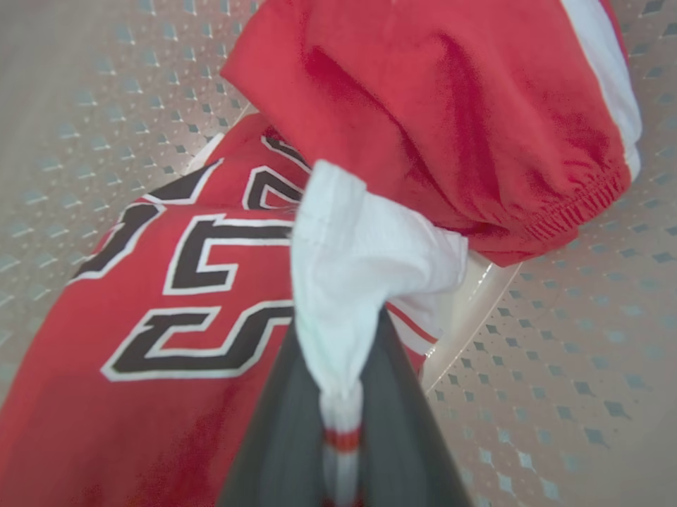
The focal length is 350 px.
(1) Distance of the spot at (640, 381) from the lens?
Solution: 4 in
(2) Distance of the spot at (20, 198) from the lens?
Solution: 5 in
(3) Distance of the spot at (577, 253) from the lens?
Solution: 6 in
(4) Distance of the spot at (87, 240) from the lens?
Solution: 6 in
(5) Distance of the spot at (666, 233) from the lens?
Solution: 5 in
